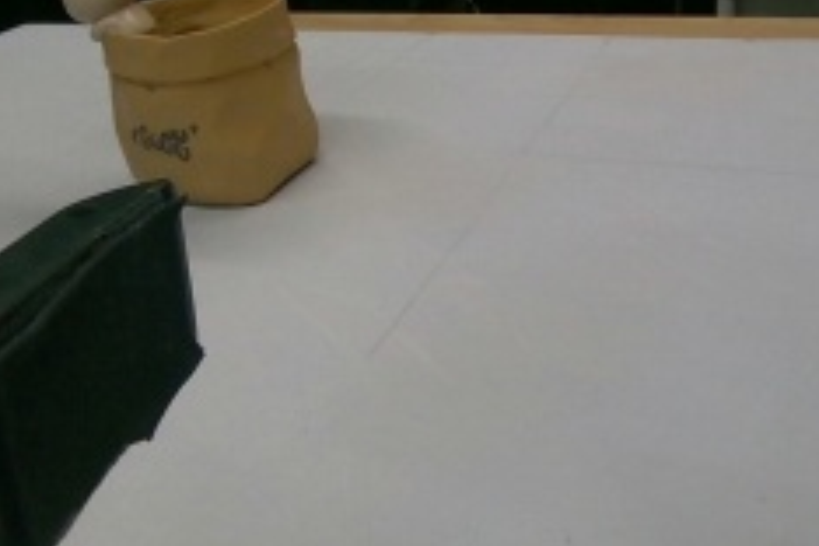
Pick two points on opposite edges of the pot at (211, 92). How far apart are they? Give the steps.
Actual size ≈ 8.0 cm
Opposite edges: (114, 102), (296, 30)
Apparent size = √((296 - 114)² + (102 - 30)²) = 196 px
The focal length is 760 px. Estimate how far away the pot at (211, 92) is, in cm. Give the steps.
Depth = focal length · actual size / apparent size = 760 · 8.0 / 196 = 31.0 cm
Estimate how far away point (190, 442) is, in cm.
20.7
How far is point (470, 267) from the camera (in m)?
0.266
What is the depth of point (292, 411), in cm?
21.3
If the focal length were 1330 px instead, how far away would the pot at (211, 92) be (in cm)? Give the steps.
Depth = focal length · actual size / apparent size = 1330 · 8.0 / 196 = 54.3 cm
